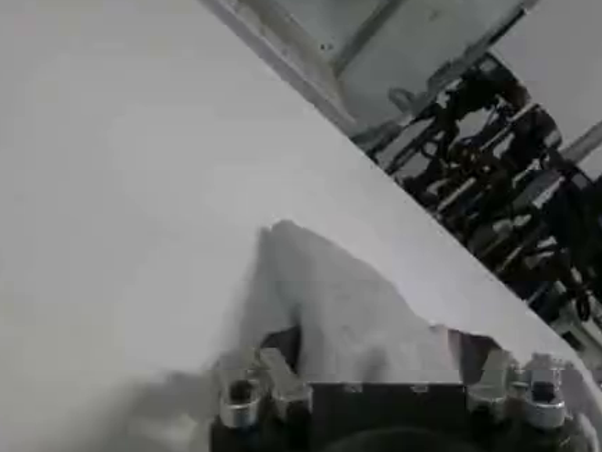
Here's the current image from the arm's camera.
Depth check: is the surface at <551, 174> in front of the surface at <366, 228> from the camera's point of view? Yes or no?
no
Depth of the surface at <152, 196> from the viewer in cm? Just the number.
23.5
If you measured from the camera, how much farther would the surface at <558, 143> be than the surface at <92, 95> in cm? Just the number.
103.8
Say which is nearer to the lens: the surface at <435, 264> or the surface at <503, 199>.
surface at <435, 264>
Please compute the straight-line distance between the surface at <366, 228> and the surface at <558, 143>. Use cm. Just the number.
114.5
